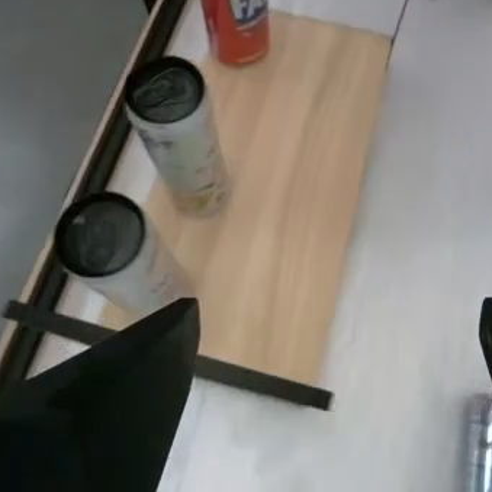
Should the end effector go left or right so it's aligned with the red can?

Left, I think.

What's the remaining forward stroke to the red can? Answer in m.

It's 0.378 m.

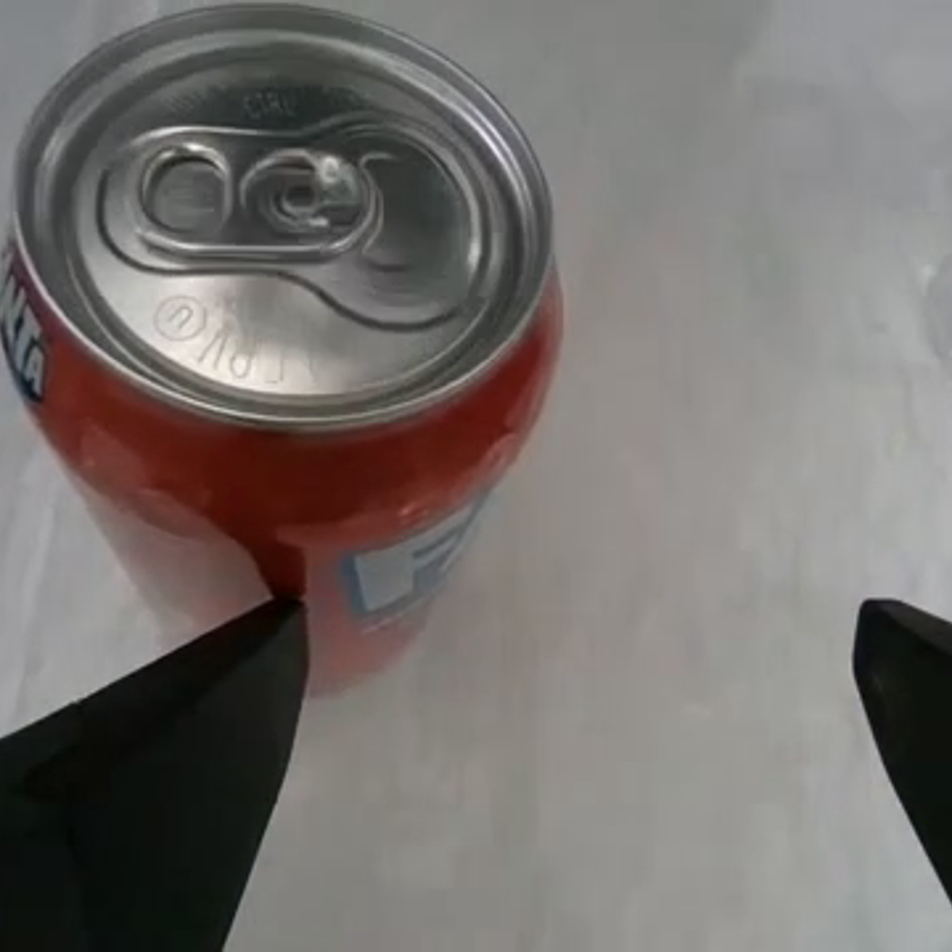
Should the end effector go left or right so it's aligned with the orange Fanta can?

Left, I think.

